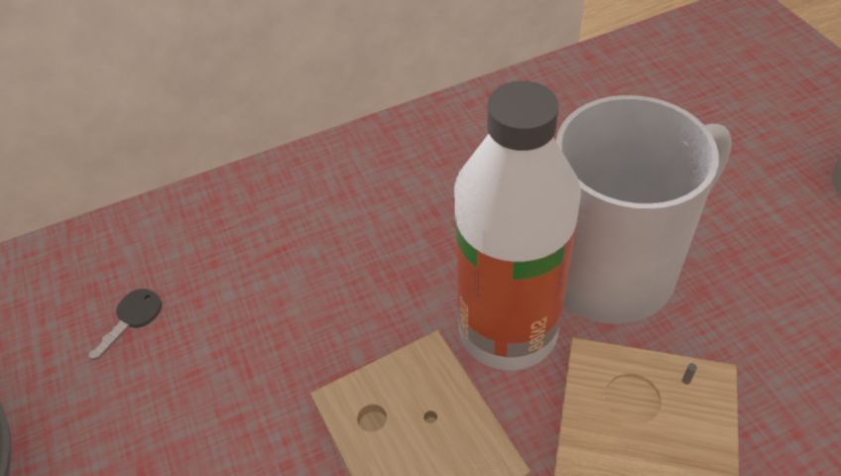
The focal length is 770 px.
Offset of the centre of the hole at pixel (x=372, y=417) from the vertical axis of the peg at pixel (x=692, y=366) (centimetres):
17.4
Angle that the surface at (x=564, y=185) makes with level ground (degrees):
64
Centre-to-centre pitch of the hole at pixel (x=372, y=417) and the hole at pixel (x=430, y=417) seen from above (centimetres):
3.2
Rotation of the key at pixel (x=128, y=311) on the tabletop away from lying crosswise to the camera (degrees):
59
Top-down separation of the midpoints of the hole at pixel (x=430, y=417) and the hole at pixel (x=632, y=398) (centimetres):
11.1
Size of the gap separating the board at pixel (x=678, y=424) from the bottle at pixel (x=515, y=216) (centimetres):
0.9
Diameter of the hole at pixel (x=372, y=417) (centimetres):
1.6
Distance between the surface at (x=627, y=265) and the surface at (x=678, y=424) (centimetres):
8.9
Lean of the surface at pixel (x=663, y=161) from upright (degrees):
0
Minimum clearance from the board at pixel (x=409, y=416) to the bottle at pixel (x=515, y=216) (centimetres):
1.2
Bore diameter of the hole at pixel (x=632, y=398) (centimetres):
3.0
